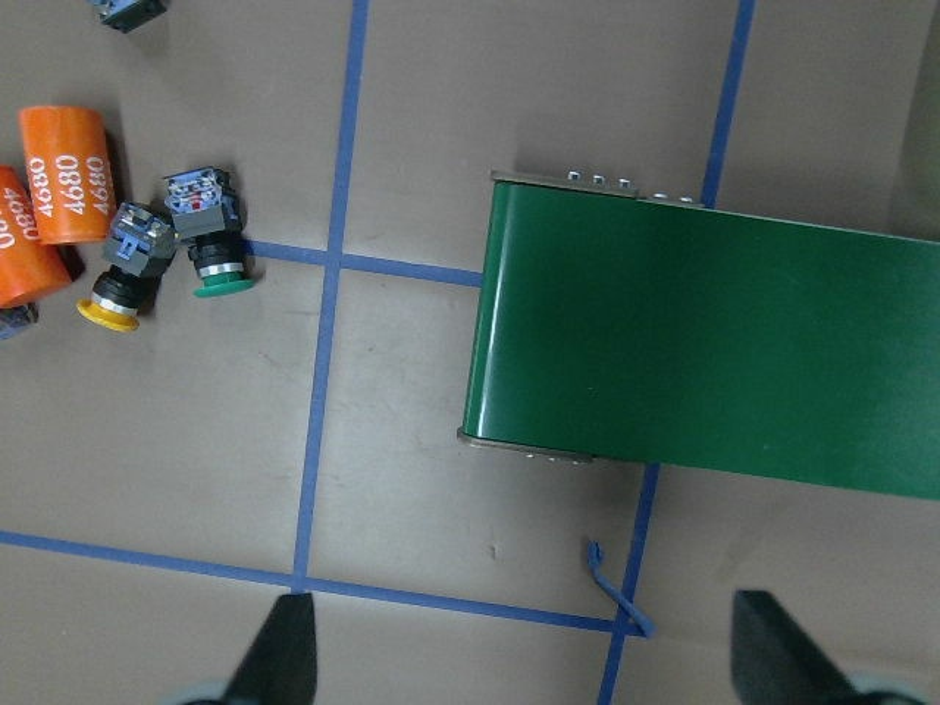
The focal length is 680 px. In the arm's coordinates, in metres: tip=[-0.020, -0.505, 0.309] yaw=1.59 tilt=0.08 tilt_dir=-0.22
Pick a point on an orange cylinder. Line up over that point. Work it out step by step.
Orange cylinder: pixel (63, 135)
Where the gripper would land: (502, 379)
Gap right in the image ~ -0.261 m
Gap up in the image ~ 0.144 m
Image right, in the arm's axes = (cos(yaw), sin(yaw)) = (cos(1.59), sin(1.59)) = (-0.019, 1.000)
Image up, in the arm's axes = (-sin(yaw), cos(yaw)) = (-1.000, -0.019)
Move = gap right * image right + gap up * image up = -0.261 * (-0.019, 1.000) + 0.144 * (-1.000, -0.019) = (-0.139, -0.264) m
Target = tip + move = (-0.020, -0.505) + (-0.139, -0.264) = (-0.159, -0.769) m
Distance to move = sqrt((-0.139)**2 + (-0.264)**2) = 0.298 m
Lined up already (within 0.02 m)? 0.298 >= 0.02, so no
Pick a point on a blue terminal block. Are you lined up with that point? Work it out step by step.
Blue terminal block: pixel (203, 204)
Where the gripper would land: (502, 379)
Gap right in the image ~ -0.185 m
Gap up in the image ~ 0.103 m
Image right, in the arm's axes = (cos(yaw), sin(yaw)) = (cos(1.59), sin(1.59)) = (-0.019, 1.000)
Image up, in the arm's axes = (-sin(yaw), cos(yaw)) = (-1.000, -0.019)
Move = gap right * image right + gap up * image up = -0.185 * (-0.019, 1.000) + 0.103 * (-1.000, -0.019) = (-0.099, -0.187) m
Target = tip + move = (-0.020, -0.505) + (-0.099, -0.187) = (-0.119, -0.692) m
Distance to move = sqrt((-0.099)**2 + (-0.187)**2) = 0.212 m
Lined up (within 0.02 m)? 0.212 >= 0.02, so no
